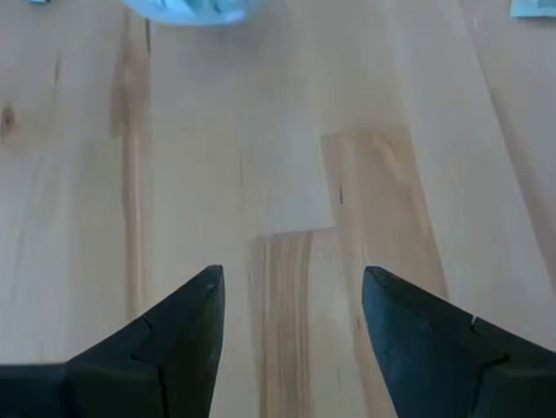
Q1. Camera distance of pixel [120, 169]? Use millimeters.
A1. 202 millimeters

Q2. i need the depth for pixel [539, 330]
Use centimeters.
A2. 16.9 centimeters

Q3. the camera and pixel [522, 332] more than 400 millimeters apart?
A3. no

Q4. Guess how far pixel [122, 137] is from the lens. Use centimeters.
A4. 20.7 centimeters

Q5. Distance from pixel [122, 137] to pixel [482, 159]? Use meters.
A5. 0.181 meters

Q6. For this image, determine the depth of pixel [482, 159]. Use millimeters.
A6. 194 millimeters

